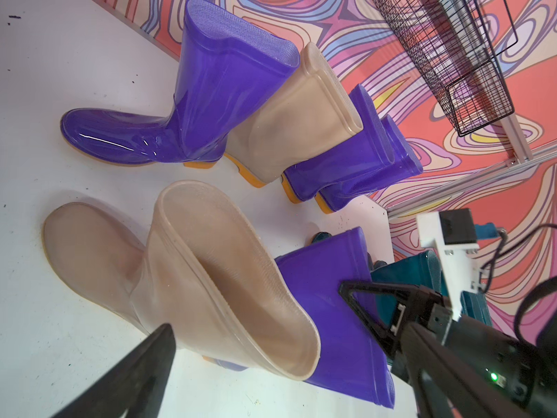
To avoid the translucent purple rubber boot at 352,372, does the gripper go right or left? Left.
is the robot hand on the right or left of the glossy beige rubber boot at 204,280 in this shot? Right.
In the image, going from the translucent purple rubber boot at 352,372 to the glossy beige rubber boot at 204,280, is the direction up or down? Up.
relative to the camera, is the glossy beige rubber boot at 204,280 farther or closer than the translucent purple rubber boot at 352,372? Closer.
